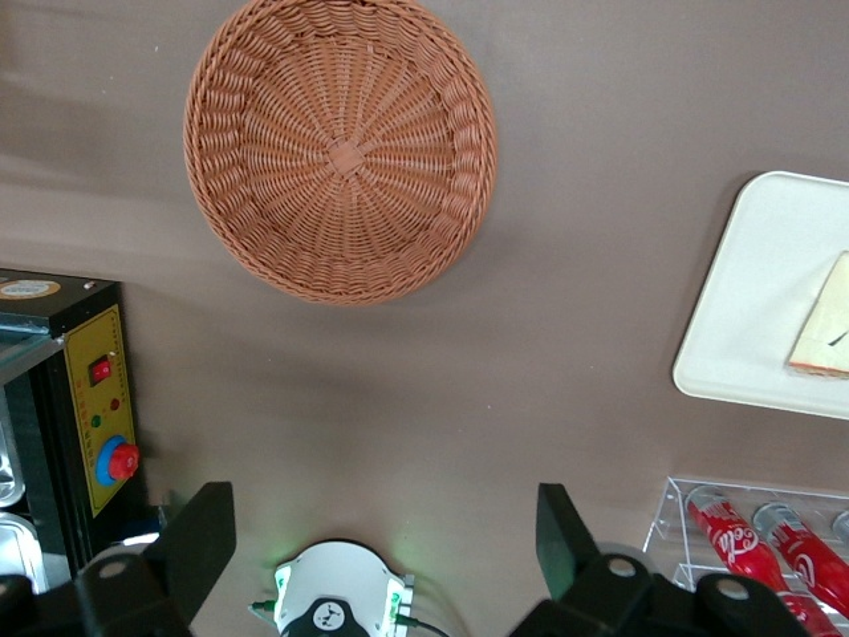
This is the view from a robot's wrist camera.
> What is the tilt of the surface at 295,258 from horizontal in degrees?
58
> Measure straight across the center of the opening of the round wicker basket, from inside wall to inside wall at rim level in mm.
275
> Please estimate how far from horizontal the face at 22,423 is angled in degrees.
14
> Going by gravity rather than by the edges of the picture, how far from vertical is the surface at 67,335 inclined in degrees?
2
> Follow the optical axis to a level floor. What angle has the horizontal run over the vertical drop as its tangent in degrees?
21
